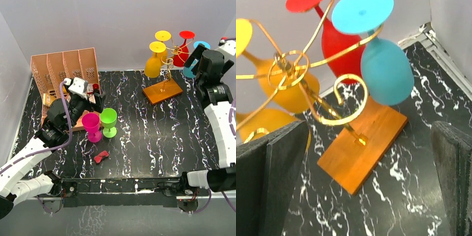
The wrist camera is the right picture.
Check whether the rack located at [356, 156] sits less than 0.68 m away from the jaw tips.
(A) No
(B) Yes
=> B
